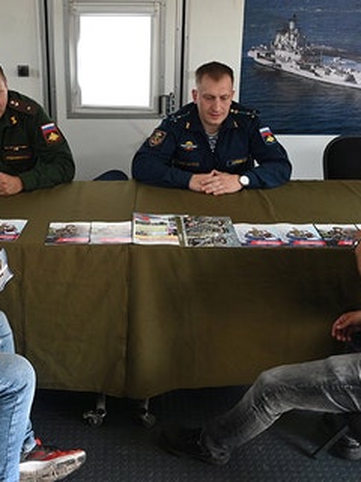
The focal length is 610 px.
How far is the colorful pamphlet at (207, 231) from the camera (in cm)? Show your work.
Edges: (182, 232), (236, 232)
True size ≈ 19.4 cm
Apparent size = 236 - 182 = 54 px
Depth = focal length × true size / apparent size = 610 × 19.4 / 54 = 219.1 cm
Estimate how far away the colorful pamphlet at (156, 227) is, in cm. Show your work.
Edges: (131, 228), (180, 230)
True size ≈ 17.6 cm
Apparent size = √((180 - 131)² + (230 - 228)²) = 49 px
Depth = focal length × true size / apparent size = 610 × 17.6 / 49 = 219.1 cm
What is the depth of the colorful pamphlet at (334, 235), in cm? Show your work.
Edges: (315, 228), (359, 228)
True size ≈ 15.6 cm
Apparent size = 359 - 315 = 44 px
Depth = focal length × true size / apparent size = 610 × 15.6 / 44 = 216.3 cm
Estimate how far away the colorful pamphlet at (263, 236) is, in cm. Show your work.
Edges: (236, 235), (282, 235)
True size ≈ 16.3 cm
Apparent size = 282 - 236 = 46 px
Depth = focal length × true size / apparent size = 610 × 16.3 / 46 = 216.2 cm
